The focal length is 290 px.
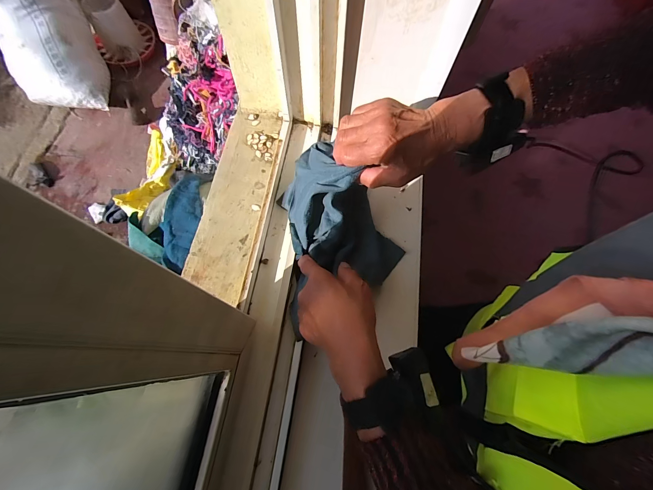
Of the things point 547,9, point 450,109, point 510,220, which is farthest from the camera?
point 547,9

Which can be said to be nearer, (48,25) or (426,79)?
(426,79)

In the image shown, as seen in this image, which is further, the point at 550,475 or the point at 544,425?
the point at 544,425

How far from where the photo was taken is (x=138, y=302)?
129 mm

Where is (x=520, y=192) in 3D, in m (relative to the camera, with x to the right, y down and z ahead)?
(0.511, -0.139, 0.776)

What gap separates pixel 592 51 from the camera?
25.8cm

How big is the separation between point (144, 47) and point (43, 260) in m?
2.426

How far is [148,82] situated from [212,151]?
125.8 centimetres

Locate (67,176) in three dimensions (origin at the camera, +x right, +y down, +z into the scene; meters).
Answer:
(-1.391, -0.371, 1.586)

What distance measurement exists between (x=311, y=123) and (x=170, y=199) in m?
0.372

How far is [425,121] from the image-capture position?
31.0 cm

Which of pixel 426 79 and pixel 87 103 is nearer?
pixel 426 79

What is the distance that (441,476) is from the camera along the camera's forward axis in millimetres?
229

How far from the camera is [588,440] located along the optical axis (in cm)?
21.2

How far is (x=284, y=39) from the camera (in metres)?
0.357

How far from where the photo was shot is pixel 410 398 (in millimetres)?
262

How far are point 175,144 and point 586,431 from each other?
4.282 feet

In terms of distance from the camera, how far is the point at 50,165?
64.39 inches

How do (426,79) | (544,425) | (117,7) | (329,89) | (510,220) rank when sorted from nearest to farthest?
(544,425) < (426,79) < (329,89) < (510,220) < (117,7)

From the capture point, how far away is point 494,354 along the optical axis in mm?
256

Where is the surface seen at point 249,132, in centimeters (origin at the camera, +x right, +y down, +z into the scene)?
(-13.2, -19.4, 50.7)

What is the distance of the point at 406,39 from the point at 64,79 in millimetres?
1997

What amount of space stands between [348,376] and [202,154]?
42.02 inches
